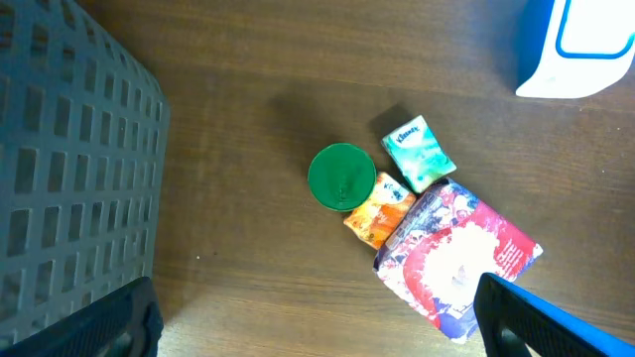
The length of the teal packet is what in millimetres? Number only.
71
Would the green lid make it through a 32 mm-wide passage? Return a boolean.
false
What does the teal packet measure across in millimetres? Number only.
50
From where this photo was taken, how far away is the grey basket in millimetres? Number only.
240
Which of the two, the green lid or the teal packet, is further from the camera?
teal packet
